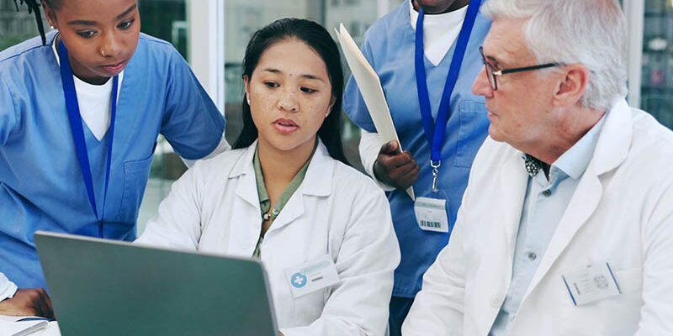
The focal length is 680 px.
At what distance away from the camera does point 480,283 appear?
1.44m

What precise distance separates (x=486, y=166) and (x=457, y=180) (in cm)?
29

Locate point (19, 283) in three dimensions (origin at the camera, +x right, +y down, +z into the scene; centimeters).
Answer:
(-84, 31, 182)

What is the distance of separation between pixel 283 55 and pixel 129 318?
0.86 meters

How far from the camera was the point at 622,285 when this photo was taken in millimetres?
1222

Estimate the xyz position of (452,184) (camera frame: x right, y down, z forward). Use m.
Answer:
(0.31, 0.04, 1.86)

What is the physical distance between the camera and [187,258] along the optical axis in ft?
3.19

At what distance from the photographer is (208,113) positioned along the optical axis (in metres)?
2.08

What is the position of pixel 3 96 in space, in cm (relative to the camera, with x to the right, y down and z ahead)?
(-84, -18, 172)

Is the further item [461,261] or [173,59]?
[173,59]

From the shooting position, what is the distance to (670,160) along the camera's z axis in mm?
1225

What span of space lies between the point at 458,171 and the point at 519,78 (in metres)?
0.56

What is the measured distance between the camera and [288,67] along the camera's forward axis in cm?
171

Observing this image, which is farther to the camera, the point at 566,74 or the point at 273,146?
the point at 273,146

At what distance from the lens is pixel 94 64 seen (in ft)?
5.43

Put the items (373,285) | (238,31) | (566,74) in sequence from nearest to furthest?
(566,74) → (373,285) → (238,31)

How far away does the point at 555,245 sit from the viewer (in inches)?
50.9

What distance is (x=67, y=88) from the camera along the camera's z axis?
1.79 m

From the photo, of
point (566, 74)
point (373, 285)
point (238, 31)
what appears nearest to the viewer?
point (566, 74)

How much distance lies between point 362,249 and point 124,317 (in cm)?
65

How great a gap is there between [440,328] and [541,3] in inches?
28.8

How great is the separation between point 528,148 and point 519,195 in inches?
4.9
